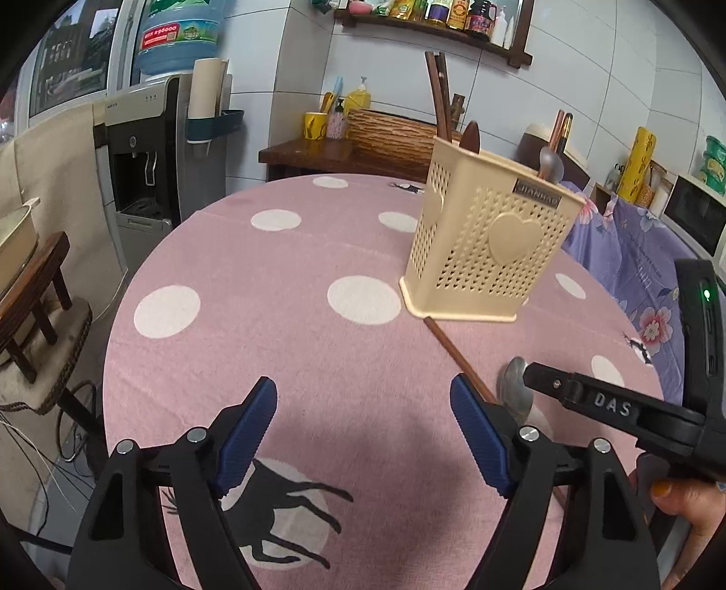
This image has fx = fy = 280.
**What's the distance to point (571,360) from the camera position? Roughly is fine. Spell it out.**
Twenty-five centimetres.

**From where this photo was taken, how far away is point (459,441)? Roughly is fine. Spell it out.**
Seventeen centimetres.

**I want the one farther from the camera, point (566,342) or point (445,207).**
Point (566,342).

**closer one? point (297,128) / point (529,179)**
Point (529,179).

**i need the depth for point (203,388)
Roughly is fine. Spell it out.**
Sixteen centimetres.

